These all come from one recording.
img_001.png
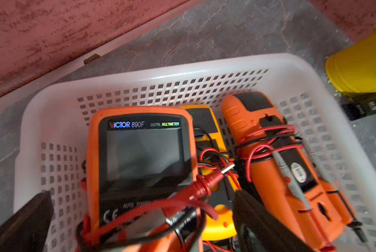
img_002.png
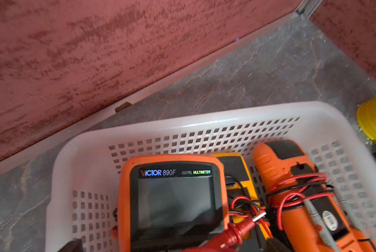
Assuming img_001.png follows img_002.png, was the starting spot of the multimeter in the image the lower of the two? yes
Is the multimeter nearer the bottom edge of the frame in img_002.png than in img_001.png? yes
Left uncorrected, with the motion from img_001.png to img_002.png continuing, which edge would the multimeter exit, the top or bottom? bottom
